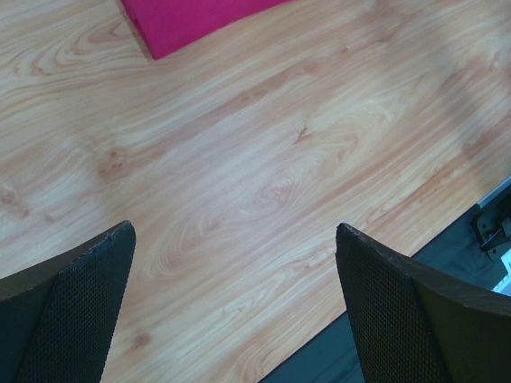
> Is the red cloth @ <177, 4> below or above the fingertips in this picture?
above
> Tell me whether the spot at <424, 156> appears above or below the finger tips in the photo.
above
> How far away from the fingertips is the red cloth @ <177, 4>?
10.4 in
